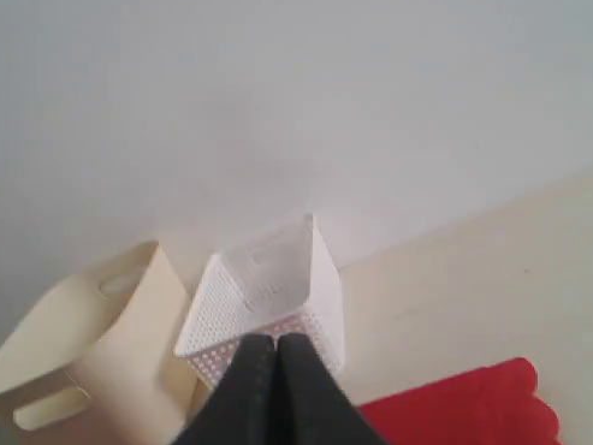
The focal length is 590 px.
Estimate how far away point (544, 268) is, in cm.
54.8
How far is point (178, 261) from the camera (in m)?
0.752
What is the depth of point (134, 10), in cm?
62.1
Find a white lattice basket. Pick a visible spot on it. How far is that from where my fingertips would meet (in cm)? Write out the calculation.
Where the fingertips would meet: pixel (269, 369), depth: about 12.0 cm
White lattice basket: pixel (276, 286), depth: about 74.6 cm
Forward = object depth - fingertip depth = 74.6 - 12.0 = 62.6 cm
Right of the fingertips: about 0.5 cm
Down from the fingertips: about 6.2 cm
Straight-line distance = sqrt(forward^2 + right^2 + down^2) = sqrt(62.6^2 + 0.5^2 + 6.2^2) = 62.9 cm
